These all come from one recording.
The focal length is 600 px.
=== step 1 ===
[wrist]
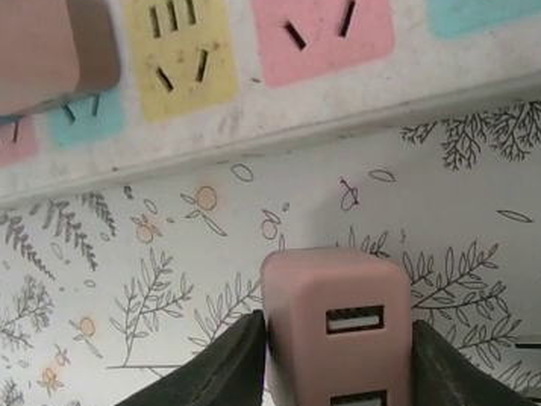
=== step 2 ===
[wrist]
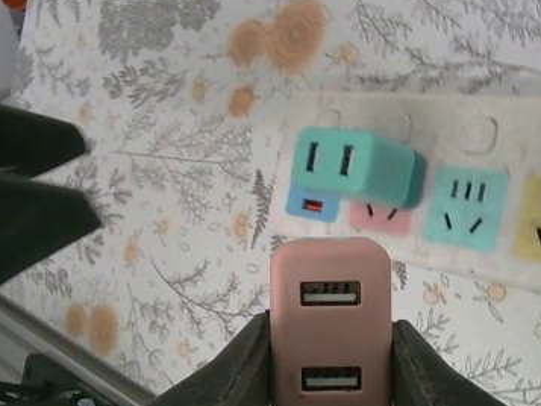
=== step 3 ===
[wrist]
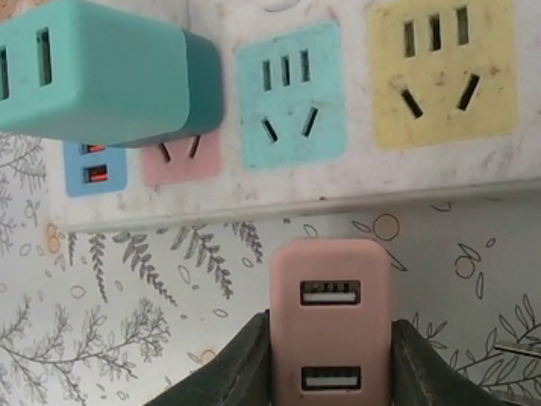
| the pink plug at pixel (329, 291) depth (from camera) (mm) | 123 |
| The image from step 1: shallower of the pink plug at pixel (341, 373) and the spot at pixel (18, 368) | pink plug at pixel (341, 373) |
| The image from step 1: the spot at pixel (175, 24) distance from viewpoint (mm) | 156 |
